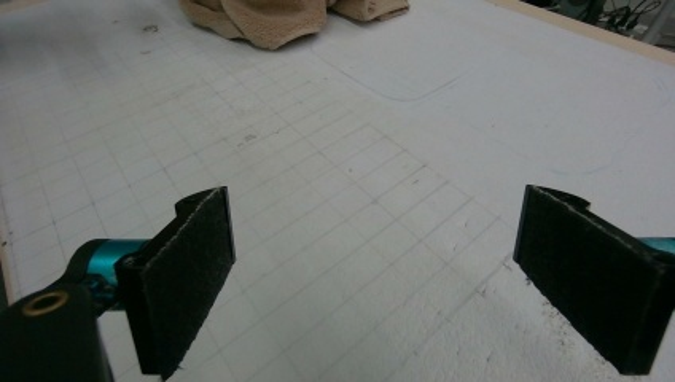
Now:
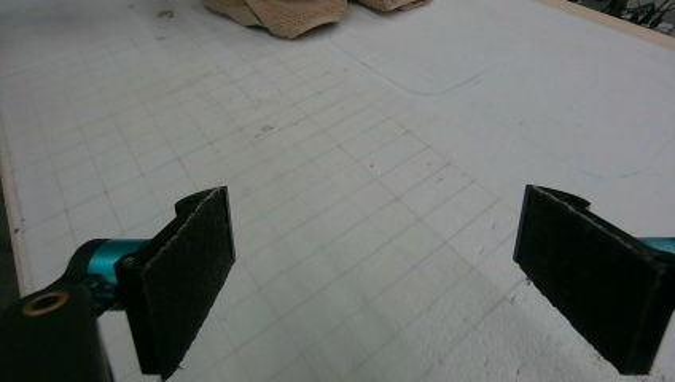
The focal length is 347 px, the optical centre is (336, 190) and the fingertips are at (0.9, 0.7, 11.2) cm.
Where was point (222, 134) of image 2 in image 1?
[206, 144]
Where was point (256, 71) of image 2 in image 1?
[239, 83]
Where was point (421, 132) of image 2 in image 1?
[397, 137]
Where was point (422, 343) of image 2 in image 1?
[398, 336]
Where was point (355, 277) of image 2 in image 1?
[335, 276]
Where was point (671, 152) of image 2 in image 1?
[632, 149]
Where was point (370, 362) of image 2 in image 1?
[349, 356]
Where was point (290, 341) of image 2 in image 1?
[273, 339]
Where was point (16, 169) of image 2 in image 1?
[3, 184]
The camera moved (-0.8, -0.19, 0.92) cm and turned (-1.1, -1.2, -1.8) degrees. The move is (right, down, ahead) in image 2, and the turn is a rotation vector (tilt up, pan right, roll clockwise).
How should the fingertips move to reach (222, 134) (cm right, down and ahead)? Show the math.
In image 1: (206, 144)
Lens distortion: small
Without the rotation = (206, 144) rotated by (1.1, 1.2, 1.8) degrees = (215, 134)
Shift in x = 215 - 222 = -7 px, too small to triangulate
Depth by eye ≈ 24.9 cm
Right of the camera = (x - centre x) × depth / focal length = (222 - 336) × 24.9 / 347 = -8.2 cm
Down from the camera = (y - centre y) × depth / focal length = (134 - 190) × 24.9 / 347 = -4.0 cm
From the fingertips = (right, down, depth) - fingertips = (-8.2, -4.0, 24.9) - (0.9, 0.7, 11.2) = (-9.1, -4.7, 13.7) cm
Is that point where the fingertips would close? no
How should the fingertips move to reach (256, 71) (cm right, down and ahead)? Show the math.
In image 1: (239, 83)
Lens distortion: small
Without the rotation = (239, 83) rotated by (1.1, 1.2, 1.8) degrees = (250, 73)
Shift in x = 250 - 256 = -6 px, too small to triangulate
Depth by eye ≈ 30.0 cm
Right of the camera = (x - centre x) × depth / focal length = (256 - 336) × 30.0 / 347 = -6.9 cm
Down from the camera = (y - centre y) × depth / focal length = (71 - 190) × 30.0 / 347 = -10.3 cm
From the fingertips = (right, down, depth) - fingertips = (-6.9, -10.3, 30.0) - (0.9, 0.7, 11.2) = (-7.8, -11.0, 18.8) cm
Is that point where the fingertips would close? no
